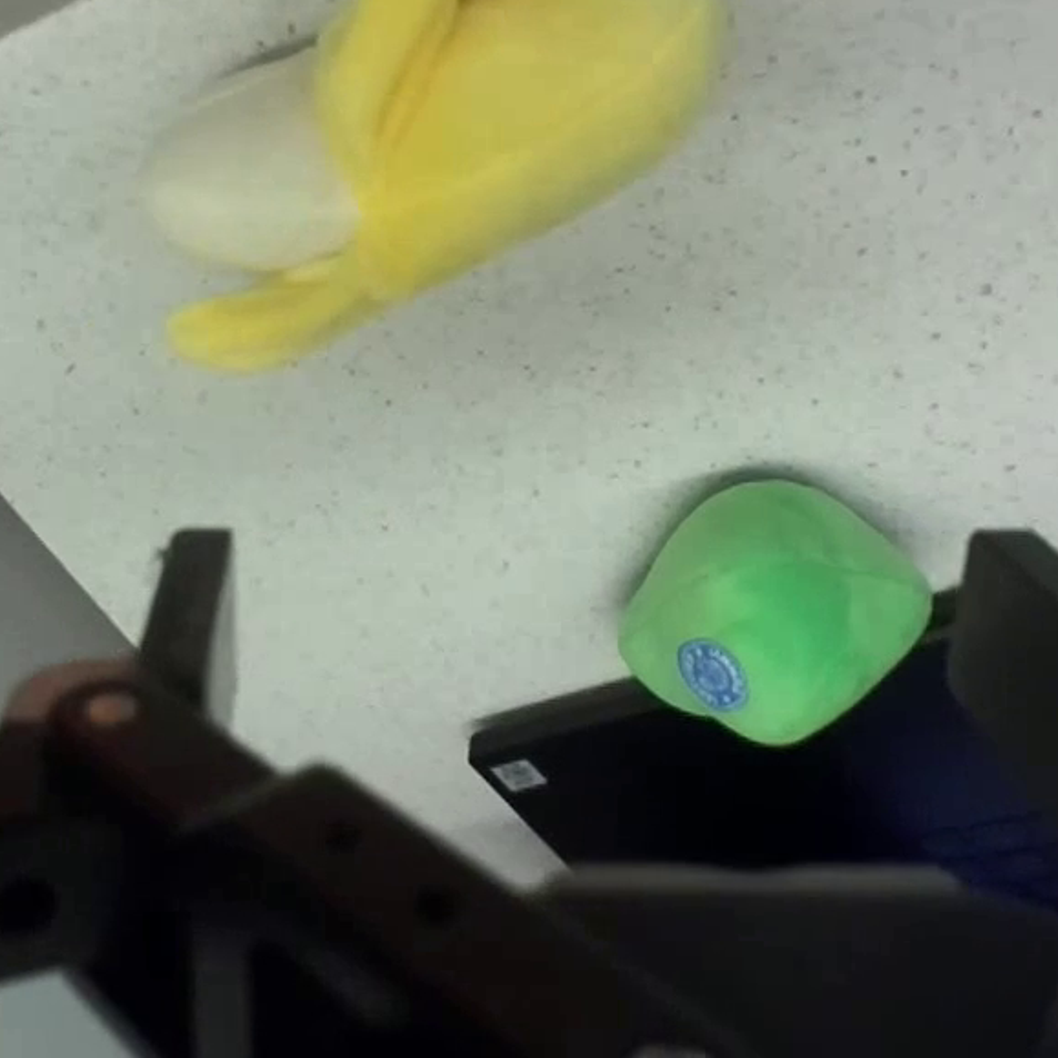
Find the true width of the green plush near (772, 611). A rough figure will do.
Approximately 0.06 m.
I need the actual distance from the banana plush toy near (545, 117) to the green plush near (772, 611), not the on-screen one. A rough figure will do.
Approximately 0.15 m.
